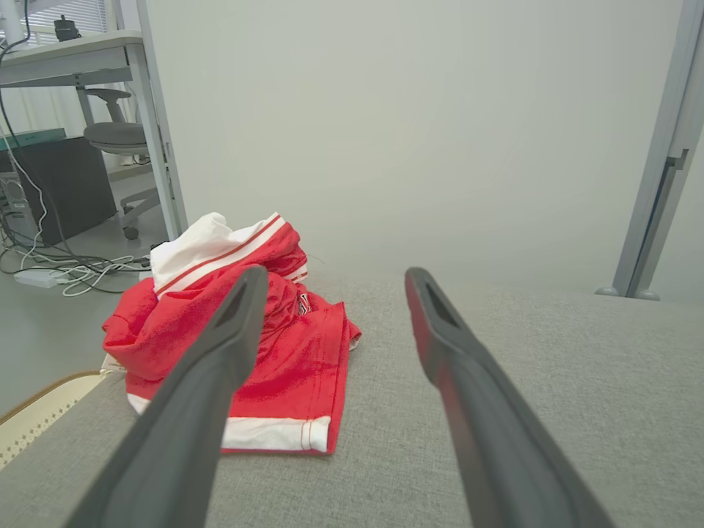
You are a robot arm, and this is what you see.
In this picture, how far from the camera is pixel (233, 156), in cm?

Looks like 79.6 centimetres.

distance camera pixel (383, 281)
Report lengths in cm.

Its depth is about 47.1 centimetres.

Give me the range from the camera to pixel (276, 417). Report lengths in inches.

I'd say 10.2 inches.

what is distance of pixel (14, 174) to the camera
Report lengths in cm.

Around 137.9 centimetres.

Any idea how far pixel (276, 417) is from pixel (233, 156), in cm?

67.7 centimetres or so.

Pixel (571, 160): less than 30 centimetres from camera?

no

